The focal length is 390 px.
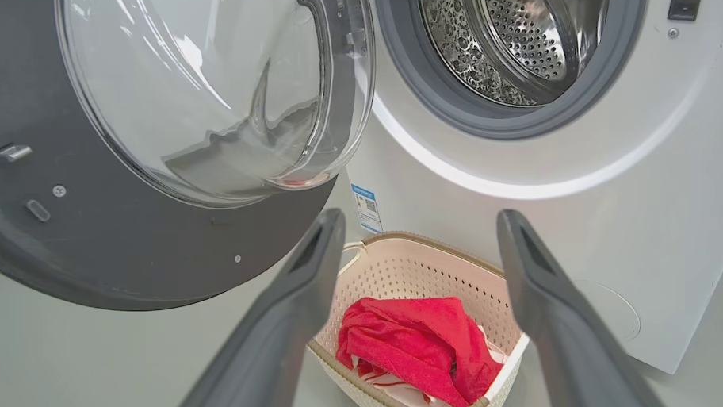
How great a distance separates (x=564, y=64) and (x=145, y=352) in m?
0.924

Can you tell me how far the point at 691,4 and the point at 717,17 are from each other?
2.4cm

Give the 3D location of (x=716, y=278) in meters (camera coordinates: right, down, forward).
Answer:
(0.381, 0.081, 0.368)

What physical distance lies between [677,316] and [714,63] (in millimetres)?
299

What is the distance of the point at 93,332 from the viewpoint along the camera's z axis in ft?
2.506

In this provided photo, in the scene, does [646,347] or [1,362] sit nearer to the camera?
[646,347]

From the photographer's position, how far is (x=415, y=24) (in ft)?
1.795

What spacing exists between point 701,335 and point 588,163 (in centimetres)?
35.8

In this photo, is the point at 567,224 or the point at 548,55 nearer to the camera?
the point at 567,224

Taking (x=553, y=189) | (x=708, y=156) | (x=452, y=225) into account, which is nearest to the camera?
(x=708, y=156)

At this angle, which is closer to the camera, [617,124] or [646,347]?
[617,124]

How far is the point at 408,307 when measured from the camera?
1.706 ft

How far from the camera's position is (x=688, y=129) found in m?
0.325

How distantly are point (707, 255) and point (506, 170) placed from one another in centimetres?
24.1

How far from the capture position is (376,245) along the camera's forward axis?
1.993 ft

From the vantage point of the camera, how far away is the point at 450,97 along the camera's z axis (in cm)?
51.6

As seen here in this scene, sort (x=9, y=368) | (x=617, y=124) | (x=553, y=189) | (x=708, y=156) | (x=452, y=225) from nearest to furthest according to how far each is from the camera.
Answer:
(x=708, y=156) < (x=617, y=124) < (x=553, y=189) < (x=452, y=225) < (x=9, y=368)

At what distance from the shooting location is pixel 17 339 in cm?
78.1

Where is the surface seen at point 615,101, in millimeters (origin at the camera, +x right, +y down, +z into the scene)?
(263, -106, 376)

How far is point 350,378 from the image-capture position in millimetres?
462

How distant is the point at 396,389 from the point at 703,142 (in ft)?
1.437

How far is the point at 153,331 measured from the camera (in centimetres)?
73.7

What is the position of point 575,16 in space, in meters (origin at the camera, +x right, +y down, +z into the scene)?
(0.401, -0.354, 0.695)
